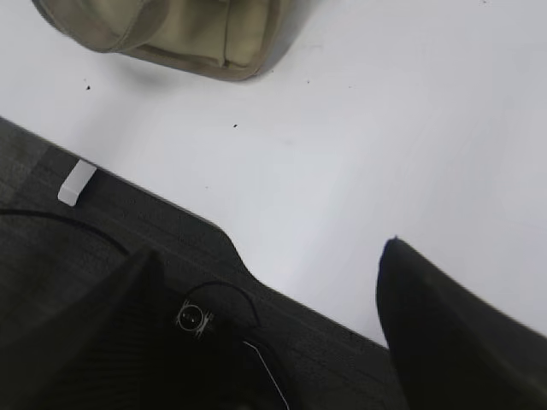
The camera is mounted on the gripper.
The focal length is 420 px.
Looking at the image, how far left or right of the fingertips is the bag located at 170,35 in millimeters? Roughly is fine.
75 mm left
Robot self-check: advance 100 mm in gripper direction; still short of the bag located at 170,35? Yes or no?
yes
Give the vertical distance between the gripper's pointing direction and the bag located at 170,35 in the hand-mounted camera view. Use millimeters. Roughly is fine.
46 mm up
